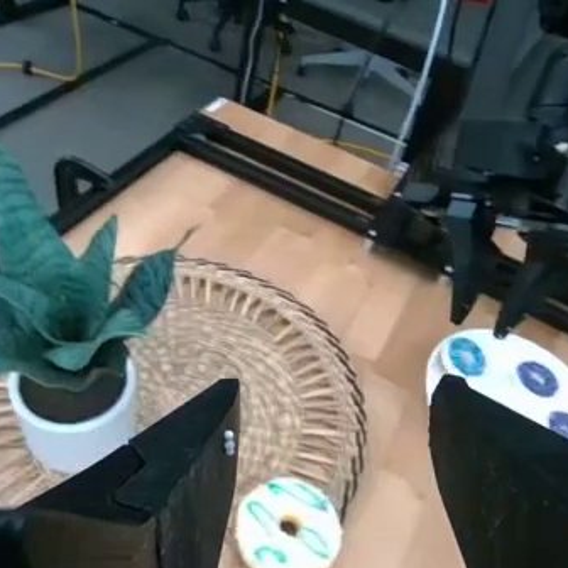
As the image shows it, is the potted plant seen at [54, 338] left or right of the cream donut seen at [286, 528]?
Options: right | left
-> left
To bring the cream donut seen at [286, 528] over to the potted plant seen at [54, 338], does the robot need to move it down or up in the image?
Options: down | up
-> up
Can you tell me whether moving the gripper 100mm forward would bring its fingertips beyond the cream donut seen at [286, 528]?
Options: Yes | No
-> No
